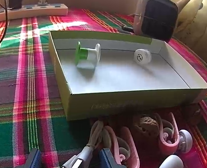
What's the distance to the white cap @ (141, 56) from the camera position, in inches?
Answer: 10.1 inches.
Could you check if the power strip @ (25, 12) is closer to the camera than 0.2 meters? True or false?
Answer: False.
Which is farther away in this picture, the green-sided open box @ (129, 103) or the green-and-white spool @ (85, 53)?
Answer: The green-and-white spool.
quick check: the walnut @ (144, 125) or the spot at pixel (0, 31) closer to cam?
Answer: The walnut @ (144, 125).
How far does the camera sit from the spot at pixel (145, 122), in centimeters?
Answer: 13.4 centimeters.
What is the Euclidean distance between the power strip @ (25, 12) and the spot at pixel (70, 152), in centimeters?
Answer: 40.6 centimeters.
